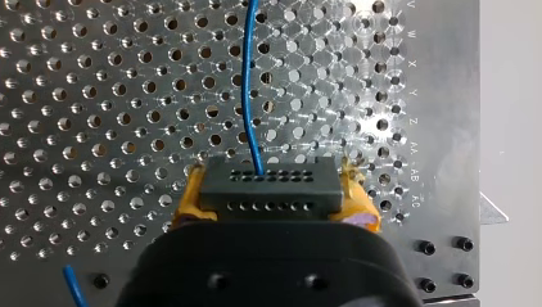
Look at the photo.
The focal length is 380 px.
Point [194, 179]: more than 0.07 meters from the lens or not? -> yep
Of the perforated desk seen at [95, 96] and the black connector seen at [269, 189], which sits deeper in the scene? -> perforated desk
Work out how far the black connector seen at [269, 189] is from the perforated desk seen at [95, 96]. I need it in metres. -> 0.195
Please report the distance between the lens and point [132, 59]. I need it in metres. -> 0.260
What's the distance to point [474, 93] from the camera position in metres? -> 0.279
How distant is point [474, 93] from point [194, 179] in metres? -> 0.234
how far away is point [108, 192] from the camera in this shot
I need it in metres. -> 0.272
